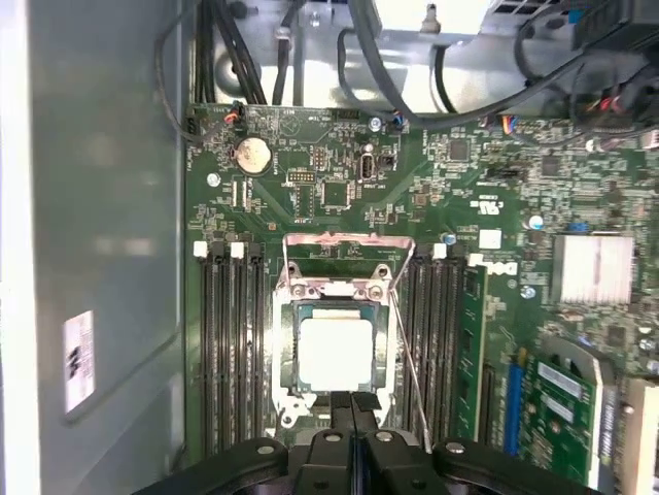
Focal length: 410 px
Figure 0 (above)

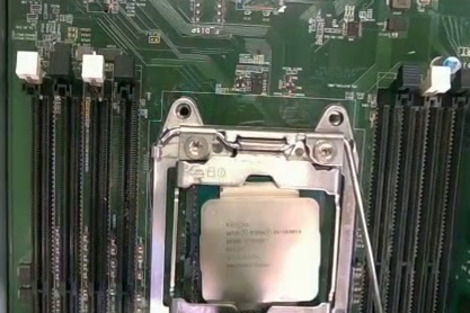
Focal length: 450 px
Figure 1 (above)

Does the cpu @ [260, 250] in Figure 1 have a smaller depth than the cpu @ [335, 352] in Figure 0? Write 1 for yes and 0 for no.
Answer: 1
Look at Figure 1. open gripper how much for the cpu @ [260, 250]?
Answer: around 4 cm
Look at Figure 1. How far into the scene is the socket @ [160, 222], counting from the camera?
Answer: around 17 cm
